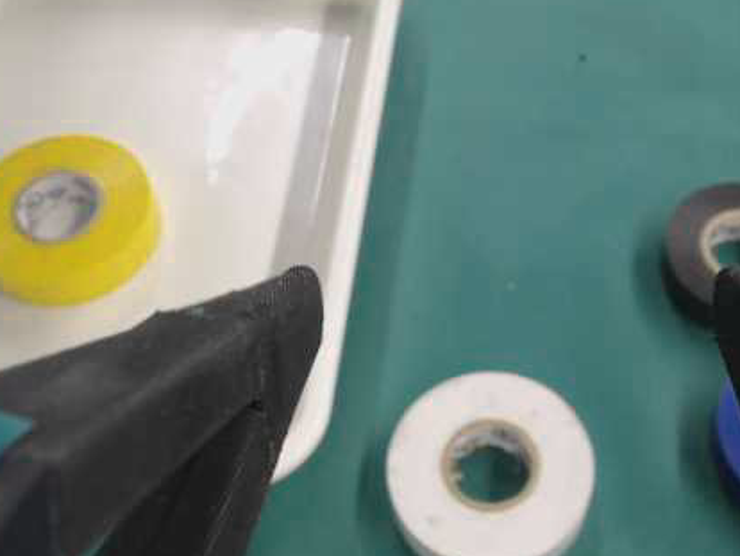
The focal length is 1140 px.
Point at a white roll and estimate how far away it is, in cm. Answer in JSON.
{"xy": [479, 540], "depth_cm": 40.1}
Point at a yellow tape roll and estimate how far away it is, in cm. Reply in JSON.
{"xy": [63, 217], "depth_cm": 47.2}
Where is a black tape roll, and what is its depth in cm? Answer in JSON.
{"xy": [723, 213], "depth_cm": 48.1}
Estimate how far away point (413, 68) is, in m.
0.541
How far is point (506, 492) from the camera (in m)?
0.426
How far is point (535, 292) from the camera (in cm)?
47.7
